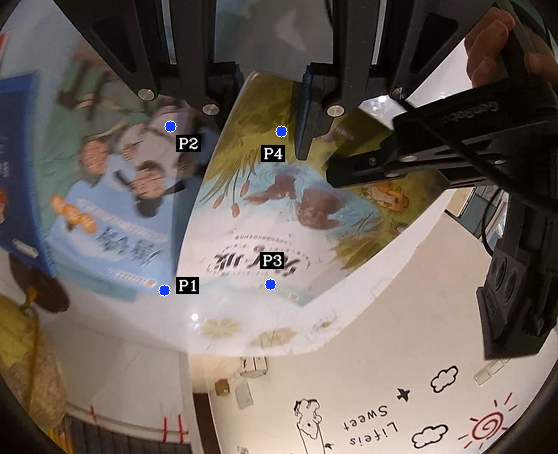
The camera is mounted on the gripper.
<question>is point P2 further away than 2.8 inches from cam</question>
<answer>yes</answer>
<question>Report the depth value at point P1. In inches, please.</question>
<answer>approximately 8 inches</answer>
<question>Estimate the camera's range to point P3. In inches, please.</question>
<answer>approximately 10 inches</answer>
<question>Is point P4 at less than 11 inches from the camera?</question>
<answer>yes</answer>
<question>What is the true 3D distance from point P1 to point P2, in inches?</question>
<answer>approximately 7 inches</answer>
